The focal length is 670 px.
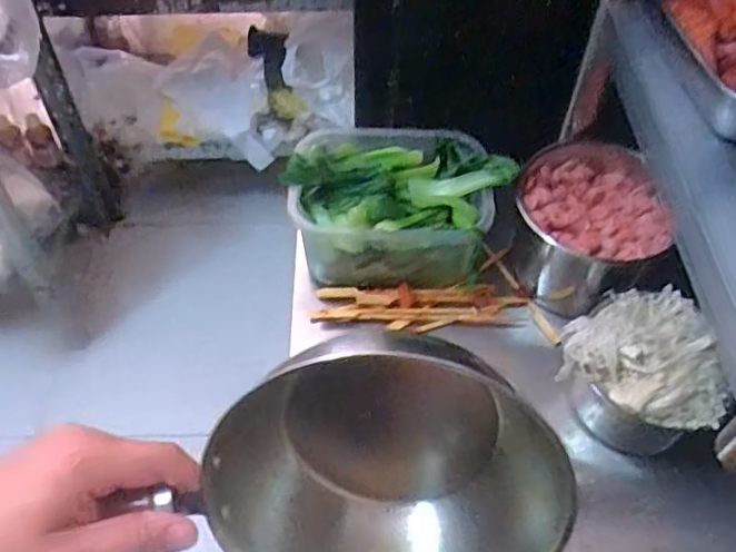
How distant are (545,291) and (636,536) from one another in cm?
23.5

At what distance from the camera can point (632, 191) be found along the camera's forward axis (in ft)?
2.175

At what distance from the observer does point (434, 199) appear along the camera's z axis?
0.634 meters

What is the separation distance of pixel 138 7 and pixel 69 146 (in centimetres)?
40.6

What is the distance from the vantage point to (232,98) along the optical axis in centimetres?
161.6

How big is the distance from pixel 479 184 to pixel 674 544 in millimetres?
344

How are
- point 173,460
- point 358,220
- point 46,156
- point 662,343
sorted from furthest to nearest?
point 46,156, point 358,220, point 662,343, point 173,460

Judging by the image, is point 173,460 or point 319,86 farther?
point 319,86

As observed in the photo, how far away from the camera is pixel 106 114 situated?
5.177ft

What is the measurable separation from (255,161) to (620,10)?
124.6 centimetres

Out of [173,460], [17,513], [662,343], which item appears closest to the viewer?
[17,513]

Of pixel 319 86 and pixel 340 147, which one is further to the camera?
pixel 319 86

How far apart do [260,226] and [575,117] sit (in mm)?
1340

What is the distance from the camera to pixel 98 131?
1.612 m

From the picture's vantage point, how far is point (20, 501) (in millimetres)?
298

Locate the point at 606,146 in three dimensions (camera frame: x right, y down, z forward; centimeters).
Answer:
(24.1, -13.1, 67.5)

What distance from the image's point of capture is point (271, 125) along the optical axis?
5.389ft

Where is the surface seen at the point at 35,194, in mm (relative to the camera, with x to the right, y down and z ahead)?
(-710, -174, 1427)

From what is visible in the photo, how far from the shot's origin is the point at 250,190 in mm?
1891

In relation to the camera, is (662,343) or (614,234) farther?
(614,234)

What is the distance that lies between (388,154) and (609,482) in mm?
368

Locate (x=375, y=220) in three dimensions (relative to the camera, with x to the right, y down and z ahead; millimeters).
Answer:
(7, -50, 608)

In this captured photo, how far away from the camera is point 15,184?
1408mm
